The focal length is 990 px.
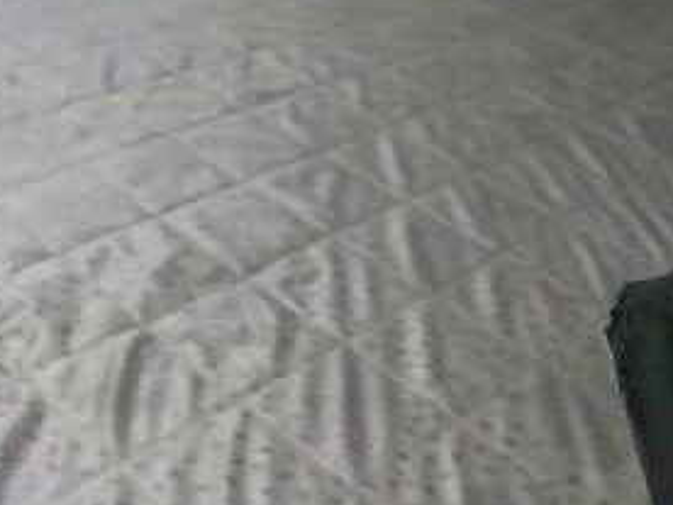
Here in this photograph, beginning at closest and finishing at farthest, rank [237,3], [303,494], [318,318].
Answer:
[303,494], [318,318], [237,3]

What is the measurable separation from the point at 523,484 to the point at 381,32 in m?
0.651

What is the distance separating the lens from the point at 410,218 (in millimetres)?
822

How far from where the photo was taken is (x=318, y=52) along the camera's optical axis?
1.057 meters

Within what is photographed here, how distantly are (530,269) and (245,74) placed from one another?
362mm

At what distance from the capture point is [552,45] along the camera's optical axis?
118.0cm

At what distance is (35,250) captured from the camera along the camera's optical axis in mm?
704

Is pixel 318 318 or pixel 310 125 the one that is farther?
pixel 310 125

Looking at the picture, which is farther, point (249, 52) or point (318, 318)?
point (249, 52)

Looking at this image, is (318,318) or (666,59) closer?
(318,318)

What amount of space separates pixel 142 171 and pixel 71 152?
0.065 meters

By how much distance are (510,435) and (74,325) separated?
28.8cm

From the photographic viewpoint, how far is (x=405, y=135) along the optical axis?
36.98 inches

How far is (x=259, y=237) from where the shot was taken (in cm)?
76.2

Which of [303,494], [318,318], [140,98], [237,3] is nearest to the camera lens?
[303,494]

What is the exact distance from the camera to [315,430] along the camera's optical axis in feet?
1.991

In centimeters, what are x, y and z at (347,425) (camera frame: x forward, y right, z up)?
(61.6, 0.5, -10.6)

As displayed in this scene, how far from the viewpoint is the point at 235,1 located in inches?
44.68

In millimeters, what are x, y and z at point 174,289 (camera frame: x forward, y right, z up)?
(694, -115, -26)

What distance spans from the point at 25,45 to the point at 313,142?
0.317 m

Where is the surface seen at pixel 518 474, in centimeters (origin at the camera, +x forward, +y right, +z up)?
(60.9, 10.6, -13.2)

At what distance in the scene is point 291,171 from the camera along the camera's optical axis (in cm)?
85.1

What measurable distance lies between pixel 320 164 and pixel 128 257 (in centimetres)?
22.0
